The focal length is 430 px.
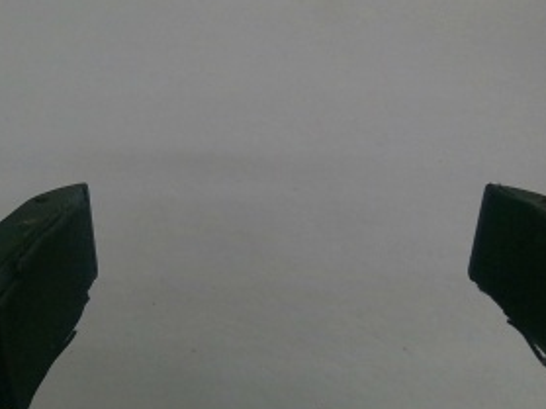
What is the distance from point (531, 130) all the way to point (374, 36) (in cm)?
9.5

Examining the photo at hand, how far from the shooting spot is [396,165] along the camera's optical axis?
0.189 m

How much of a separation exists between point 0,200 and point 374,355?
0.142 metres

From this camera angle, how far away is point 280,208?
16.9 centimetres

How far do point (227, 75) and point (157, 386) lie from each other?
14.3cm

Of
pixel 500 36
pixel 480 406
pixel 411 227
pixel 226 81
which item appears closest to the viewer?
pixel 480 406

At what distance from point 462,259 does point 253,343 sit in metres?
0.090

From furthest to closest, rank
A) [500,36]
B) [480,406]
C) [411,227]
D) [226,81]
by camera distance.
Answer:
[500,36], [226,81], [411,227], [480,406]

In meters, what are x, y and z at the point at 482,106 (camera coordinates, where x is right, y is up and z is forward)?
(0.105, 0.050, 0.222)

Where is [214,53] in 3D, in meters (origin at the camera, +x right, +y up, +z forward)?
(-0.030, 0.077, 0.212)

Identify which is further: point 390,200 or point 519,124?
point 519,124

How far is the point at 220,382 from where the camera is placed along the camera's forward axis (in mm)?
129

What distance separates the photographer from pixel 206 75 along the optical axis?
0.666ft

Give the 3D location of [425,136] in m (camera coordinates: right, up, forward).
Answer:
(0.070, 0.032, 0.201)

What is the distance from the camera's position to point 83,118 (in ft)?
0.578

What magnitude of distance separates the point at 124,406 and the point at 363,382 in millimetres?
73

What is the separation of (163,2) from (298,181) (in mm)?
137

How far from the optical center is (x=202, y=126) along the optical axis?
18.6 cm

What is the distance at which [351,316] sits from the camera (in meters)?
0.149

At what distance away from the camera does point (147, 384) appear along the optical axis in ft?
0.407

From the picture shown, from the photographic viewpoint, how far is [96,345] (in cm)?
12.7

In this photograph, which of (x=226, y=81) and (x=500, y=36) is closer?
(x=226, y=81)
